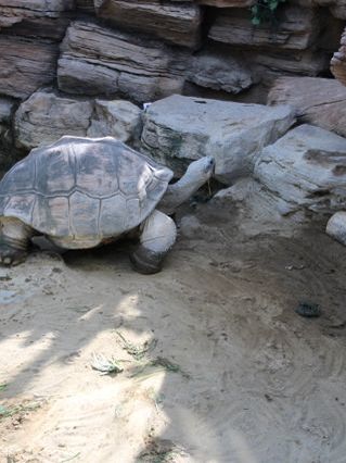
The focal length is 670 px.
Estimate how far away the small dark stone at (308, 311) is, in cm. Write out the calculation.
Edges: (296, 307), (321, 313)
Physical size ≈ 19.5 cm
Size in the image = √((321 - 296)² + (313 - 307)²) = 26 px
Depth = focal length × physical size / size in the image = 670 × 19.5 / 26 = 502.5 cm
